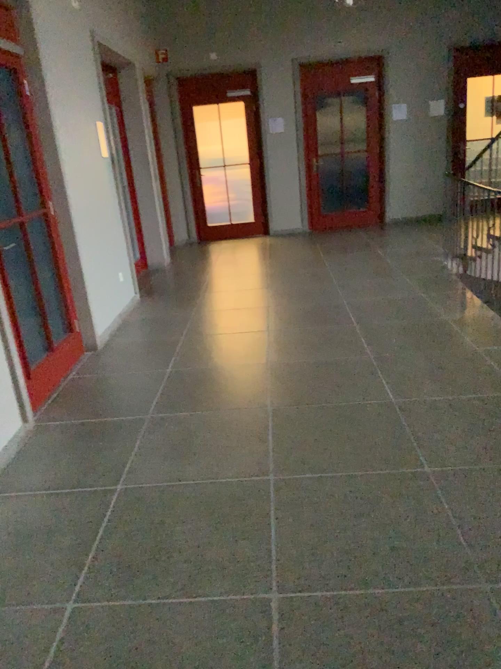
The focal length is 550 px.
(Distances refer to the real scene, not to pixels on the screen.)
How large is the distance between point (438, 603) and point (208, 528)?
878 millimetres

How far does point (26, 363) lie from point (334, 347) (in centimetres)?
201

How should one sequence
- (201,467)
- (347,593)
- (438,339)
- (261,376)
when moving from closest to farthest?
(347,593) < (201,467) < (261,376) < (438,339)

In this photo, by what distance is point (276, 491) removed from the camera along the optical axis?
7.79ft

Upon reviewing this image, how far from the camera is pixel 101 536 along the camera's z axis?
219 centimetres

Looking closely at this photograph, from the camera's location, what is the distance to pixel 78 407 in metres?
3.31

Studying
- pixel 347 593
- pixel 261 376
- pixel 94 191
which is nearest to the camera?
pixel 347 593

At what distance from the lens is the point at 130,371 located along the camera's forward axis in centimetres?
382

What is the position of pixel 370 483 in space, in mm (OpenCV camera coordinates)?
(518, 667, 2365)

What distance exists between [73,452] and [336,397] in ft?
4.79

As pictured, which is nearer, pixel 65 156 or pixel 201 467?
pixel 201 467

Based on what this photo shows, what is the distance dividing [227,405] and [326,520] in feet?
3.81

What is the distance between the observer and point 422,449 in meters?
2.58

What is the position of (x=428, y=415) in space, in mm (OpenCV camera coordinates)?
(930, 459, 2881)

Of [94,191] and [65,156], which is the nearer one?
[65,156]

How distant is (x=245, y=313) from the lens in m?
4.81

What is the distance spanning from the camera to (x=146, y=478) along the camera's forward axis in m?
2.55

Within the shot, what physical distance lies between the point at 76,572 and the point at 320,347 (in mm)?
2335

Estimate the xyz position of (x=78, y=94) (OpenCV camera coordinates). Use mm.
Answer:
(-1385, -1885, 4480)

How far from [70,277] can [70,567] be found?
2412 mm

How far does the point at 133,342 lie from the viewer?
4383mm

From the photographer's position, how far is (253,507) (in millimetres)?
2285
